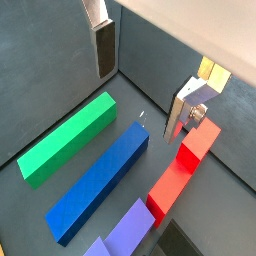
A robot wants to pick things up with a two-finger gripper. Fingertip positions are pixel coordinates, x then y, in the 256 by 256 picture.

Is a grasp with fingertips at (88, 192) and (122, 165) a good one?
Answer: No

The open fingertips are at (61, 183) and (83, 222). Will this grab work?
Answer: No

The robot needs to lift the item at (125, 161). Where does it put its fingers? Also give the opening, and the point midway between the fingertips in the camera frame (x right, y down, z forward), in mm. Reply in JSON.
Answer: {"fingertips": [[94, 159], [123, 194]], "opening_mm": 77, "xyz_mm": [-30, 65, 289]}

